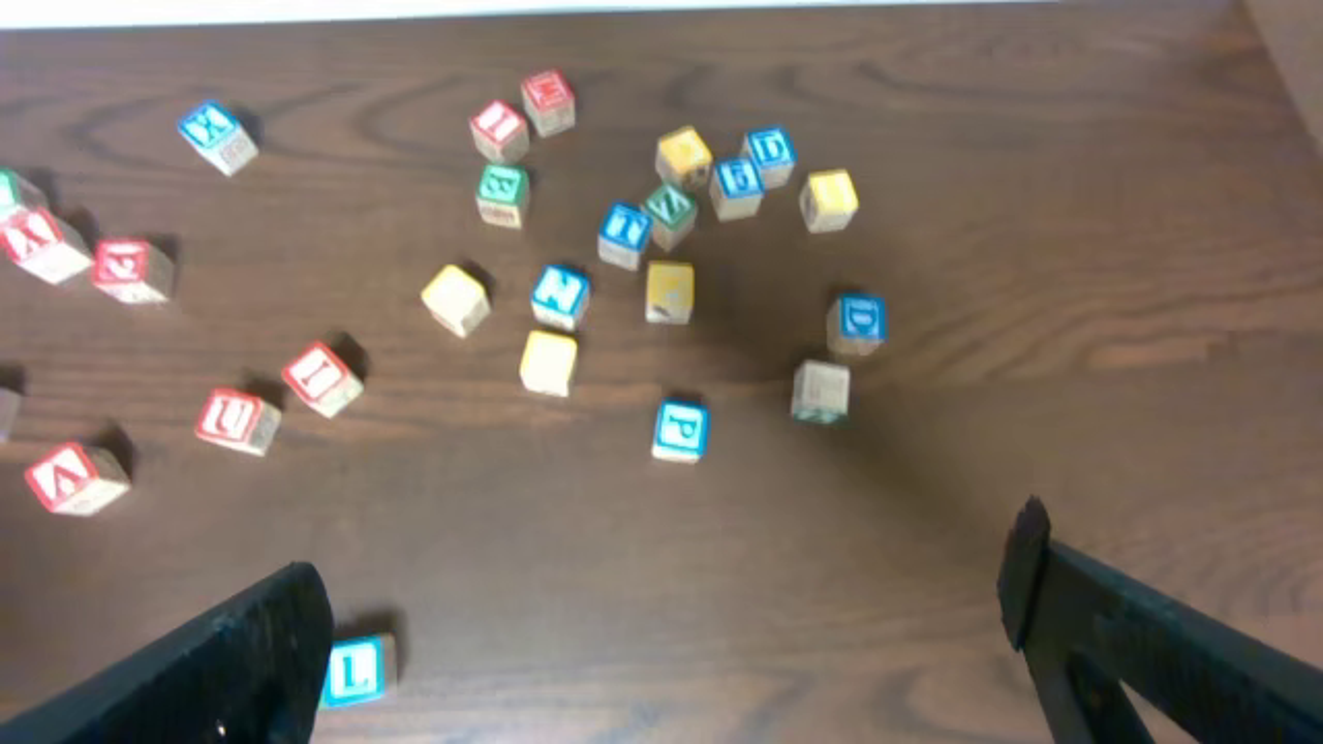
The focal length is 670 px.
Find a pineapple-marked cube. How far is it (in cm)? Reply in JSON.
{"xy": [451, 296], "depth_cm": 43.6}
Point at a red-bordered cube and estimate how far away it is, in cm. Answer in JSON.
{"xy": [323, 383], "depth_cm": 41.1}
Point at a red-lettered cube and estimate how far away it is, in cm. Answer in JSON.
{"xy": [75, 478], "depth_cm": 38.2}
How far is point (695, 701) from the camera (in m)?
0.401
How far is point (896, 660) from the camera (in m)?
0.417
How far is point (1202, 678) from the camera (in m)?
0.063
